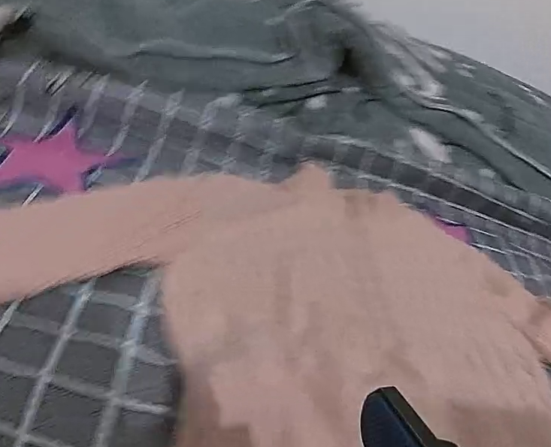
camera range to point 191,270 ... 34.1 centimetres
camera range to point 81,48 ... 48.5 centimetres
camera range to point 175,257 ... 35.1 centimetres
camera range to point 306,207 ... 47.9 centimetres
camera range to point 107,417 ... 22.5 centimetres
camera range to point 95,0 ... 55.2 centimetres
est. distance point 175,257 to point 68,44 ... 31.6 centimetres
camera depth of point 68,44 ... 47.8 centimetres
